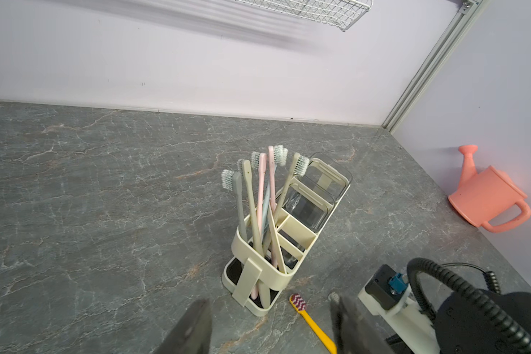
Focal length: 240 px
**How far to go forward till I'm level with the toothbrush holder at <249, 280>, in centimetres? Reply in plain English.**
The axial distance from the jaws to the toothbrush holder at <249, 280> is 14.1 centimetres.

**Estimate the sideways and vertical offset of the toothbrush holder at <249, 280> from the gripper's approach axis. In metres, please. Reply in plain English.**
Aligning the claw with the toothbrush holder at <249, 280> in the end effector's frame takes 0.021 metres left and 0.144 metres down.

